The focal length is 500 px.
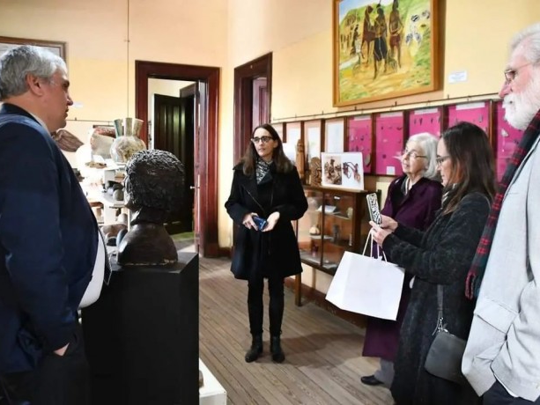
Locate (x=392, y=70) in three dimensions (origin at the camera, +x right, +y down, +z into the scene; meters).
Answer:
(0.87, -0.94, 3.52)

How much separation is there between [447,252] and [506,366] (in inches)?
32.3

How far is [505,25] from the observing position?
272 centimetres

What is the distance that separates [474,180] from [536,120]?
0.75 meters

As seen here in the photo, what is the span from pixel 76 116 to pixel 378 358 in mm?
4496

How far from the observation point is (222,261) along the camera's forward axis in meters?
6.39

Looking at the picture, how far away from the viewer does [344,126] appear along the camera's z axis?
162 inches

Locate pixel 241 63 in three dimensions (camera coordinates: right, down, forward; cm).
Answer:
(-35, -172, 616)

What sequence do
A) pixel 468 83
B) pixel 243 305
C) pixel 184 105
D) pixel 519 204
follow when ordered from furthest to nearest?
pixel 184 105 > pixel 243 305 > pixel 468 83 > pixel 519 204

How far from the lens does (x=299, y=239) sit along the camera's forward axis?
469cm

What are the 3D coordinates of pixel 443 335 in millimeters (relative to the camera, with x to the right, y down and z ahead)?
(585, 447, 1661)

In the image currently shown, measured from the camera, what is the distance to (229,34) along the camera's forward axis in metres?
6.48

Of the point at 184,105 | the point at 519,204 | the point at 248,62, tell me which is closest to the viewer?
the point at 519,204

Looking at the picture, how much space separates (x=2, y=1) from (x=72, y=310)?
17.6 ft

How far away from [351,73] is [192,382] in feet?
9.32

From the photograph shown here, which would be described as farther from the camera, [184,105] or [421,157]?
[184,105]

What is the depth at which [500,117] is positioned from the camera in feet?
9.05

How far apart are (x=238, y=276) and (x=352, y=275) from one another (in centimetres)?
100

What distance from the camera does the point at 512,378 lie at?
3.61 ft

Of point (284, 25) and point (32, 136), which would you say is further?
point (284, 25)

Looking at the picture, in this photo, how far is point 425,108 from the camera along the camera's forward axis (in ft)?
10.7

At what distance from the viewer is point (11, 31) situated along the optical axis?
18.3 ft

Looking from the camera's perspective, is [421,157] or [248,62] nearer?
[421,157]
